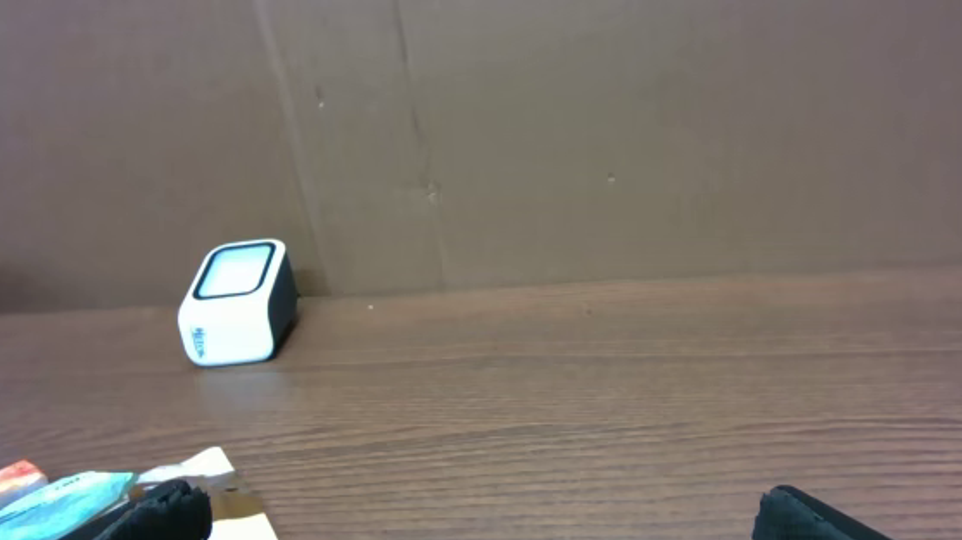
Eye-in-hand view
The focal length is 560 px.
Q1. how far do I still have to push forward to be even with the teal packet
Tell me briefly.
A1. 16.6 cm forward.

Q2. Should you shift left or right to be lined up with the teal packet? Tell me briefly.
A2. Left, that's it.

